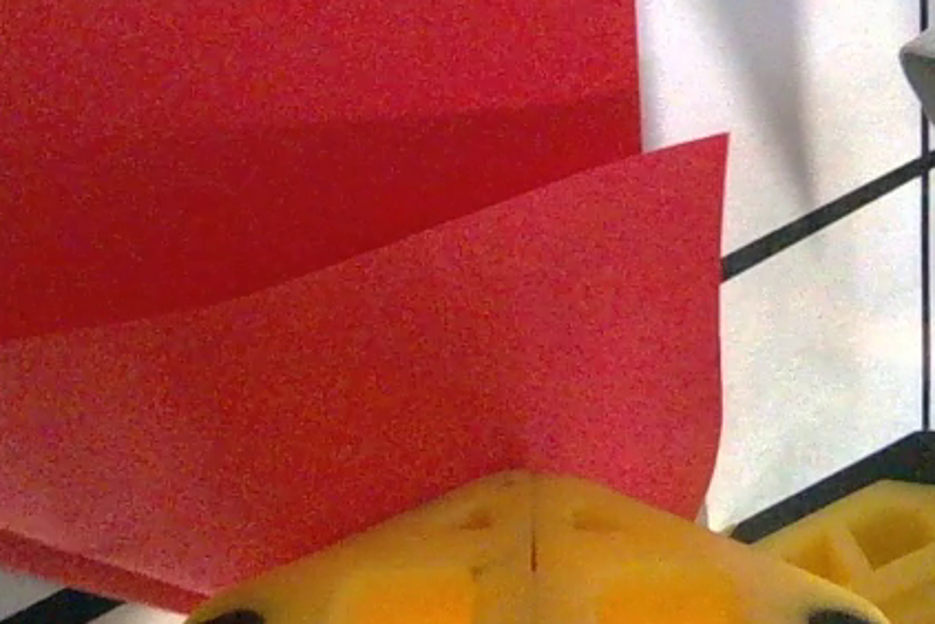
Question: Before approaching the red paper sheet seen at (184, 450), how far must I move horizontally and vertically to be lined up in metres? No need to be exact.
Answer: 0.03m to the left, then 0.02m up

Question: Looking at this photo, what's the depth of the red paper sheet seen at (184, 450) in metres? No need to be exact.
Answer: 0.07m

